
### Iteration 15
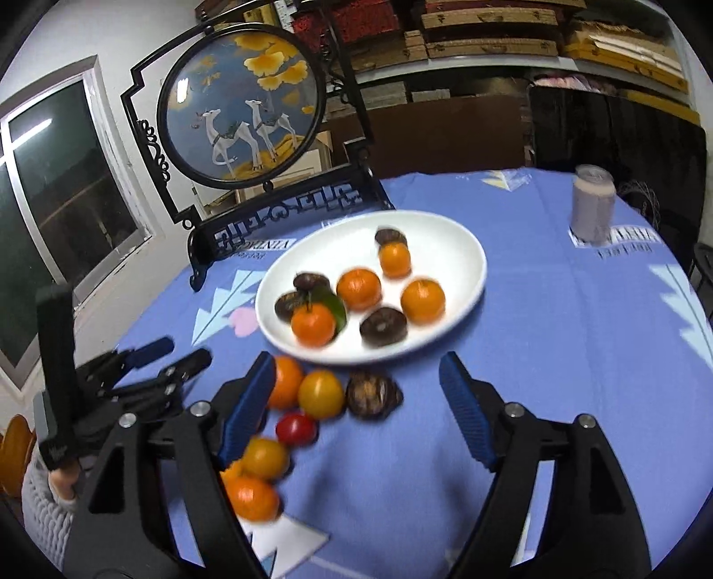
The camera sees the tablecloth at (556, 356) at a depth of 7.0in.
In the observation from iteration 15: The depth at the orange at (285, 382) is 7.9in.

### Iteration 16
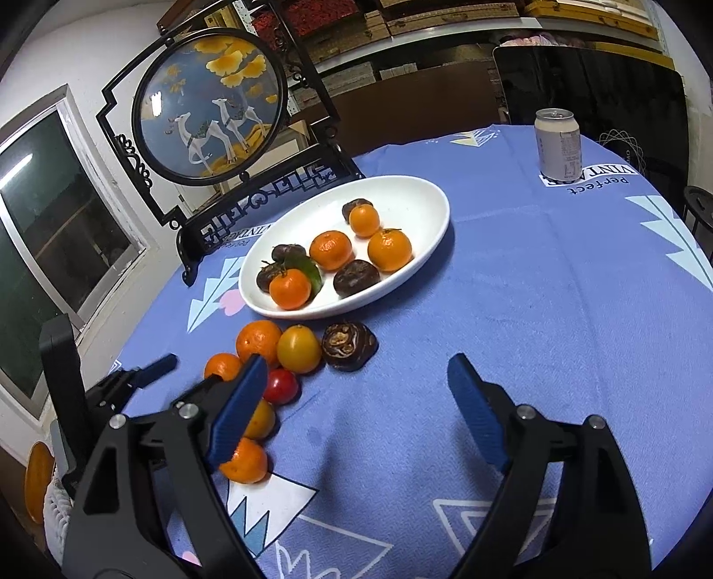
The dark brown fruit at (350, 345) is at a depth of 7.9in.

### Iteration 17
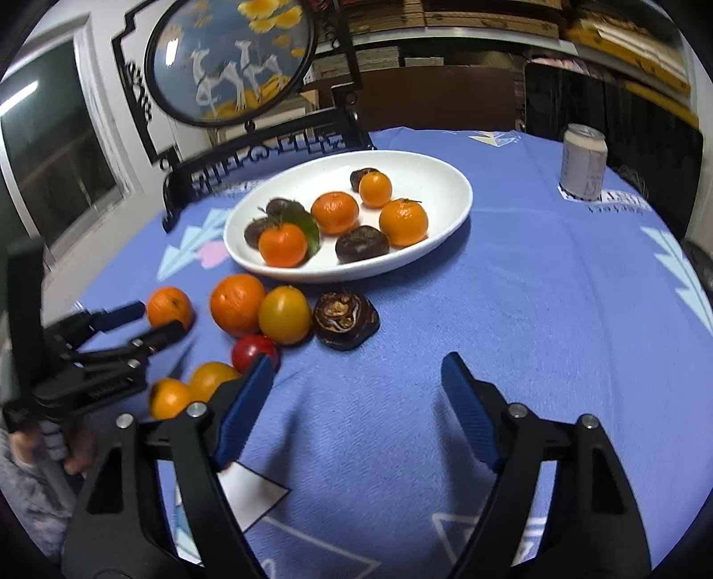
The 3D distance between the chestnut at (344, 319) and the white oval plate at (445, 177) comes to 8.1in.
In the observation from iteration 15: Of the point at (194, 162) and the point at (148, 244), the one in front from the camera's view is the point at (194, 162).

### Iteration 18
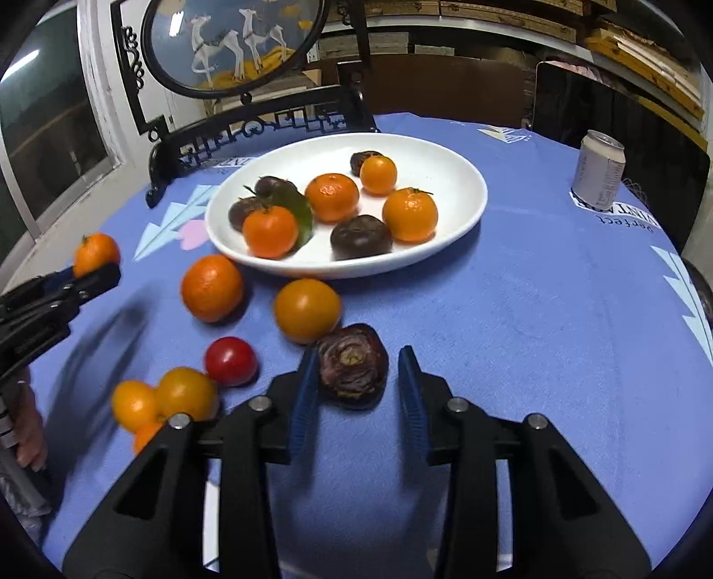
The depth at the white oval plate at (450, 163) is 10.1in.
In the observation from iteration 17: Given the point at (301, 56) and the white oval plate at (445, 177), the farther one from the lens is the point at (301, 56).
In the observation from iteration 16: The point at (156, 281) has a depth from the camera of 44.3in.
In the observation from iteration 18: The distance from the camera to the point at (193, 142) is 14.1in.
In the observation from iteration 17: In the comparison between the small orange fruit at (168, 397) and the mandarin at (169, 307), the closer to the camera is the small orange fruit.
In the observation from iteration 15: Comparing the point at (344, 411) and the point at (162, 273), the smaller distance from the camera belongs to the point at (344, 411).
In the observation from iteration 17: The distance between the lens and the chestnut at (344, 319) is 6.7in.
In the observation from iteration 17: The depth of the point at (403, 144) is 17.8in.
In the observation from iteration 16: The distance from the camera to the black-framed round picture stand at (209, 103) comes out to 13.8in.
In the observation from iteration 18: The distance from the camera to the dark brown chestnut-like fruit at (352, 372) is 4.6in.
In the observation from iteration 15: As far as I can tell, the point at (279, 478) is 6.5in from the camera.
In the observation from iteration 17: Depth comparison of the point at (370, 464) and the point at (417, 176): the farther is the point at (417, 176).
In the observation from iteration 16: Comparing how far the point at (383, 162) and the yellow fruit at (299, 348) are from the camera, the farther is the point at (383, 162).
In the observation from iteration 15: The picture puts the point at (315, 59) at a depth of 13.0in.
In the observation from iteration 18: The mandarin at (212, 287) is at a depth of 5.9in.
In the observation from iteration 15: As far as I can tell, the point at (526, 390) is 6.6in from the camera.
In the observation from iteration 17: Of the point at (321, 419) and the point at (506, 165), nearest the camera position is the point at (321, 419).
